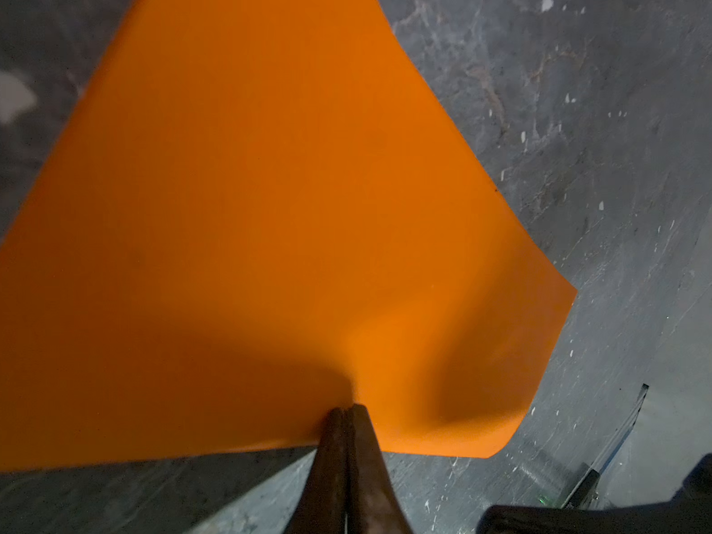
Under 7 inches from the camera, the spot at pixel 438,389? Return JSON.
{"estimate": true}
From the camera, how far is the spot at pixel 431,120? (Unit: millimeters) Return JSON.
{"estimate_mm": 83}
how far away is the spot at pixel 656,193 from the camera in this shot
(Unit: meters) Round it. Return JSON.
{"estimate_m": 0.24}
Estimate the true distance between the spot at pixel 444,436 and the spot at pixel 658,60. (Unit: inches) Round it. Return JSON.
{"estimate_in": 9}
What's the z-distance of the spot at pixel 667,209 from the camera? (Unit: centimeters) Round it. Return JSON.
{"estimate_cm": 27}
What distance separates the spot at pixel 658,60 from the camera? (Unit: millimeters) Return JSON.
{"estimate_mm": 165}
